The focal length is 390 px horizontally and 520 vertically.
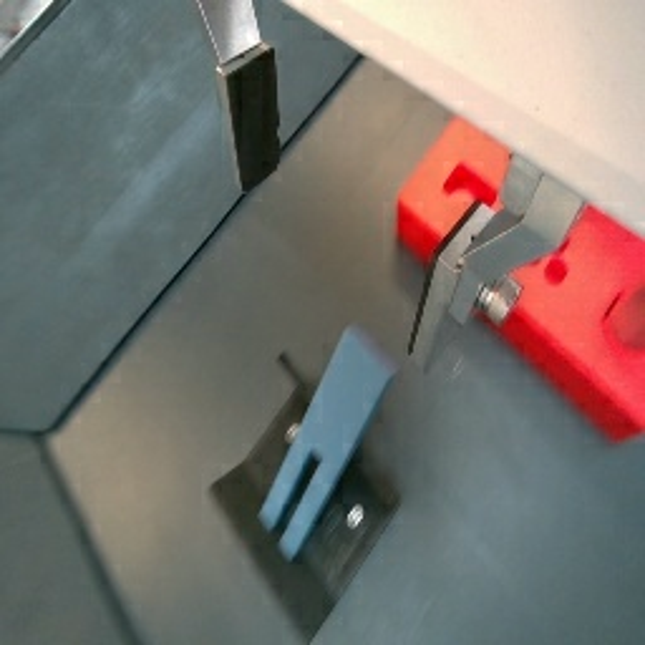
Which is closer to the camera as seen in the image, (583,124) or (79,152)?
(583,124)

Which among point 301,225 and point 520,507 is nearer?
point 520,507

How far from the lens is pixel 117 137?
0.389m

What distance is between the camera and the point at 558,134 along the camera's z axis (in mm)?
63

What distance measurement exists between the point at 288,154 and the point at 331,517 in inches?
11.66

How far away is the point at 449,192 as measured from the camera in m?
0.362

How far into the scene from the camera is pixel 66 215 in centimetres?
38.5

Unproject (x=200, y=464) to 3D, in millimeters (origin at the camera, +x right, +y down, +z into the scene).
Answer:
(-109, 102, 373)

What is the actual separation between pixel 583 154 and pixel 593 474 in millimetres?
327

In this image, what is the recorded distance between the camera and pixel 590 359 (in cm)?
28.7

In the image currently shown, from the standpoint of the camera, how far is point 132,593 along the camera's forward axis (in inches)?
13.90

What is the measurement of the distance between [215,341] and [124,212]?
0.446ft

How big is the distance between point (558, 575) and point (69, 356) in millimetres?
468

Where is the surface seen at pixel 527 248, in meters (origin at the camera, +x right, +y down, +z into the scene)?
(0.048, -0.013, 0.088)

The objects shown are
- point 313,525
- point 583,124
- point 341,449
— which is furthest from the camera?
point 313,525

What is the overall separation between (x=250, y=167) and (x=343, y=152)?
0.306 meters

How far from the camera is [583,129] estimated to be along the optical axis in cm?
6.0

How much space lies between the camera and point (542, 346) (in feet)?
1.027

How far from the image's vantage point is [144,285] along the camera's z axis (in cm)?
41.8

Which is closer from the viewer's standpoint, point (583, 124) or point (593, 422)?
point (583, 124)

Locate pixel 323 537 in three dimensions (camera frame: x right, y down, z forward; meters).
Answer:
(0.007, 0.136, 0.329)

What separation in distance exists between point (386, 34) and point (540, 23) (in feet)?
0.094

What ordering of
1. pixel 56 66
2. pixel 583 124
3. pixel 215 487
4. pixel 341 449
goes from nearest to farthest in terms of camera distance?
pixel 583 124 → pixel 341 449 → pixel 215 487 → pixel 56 66
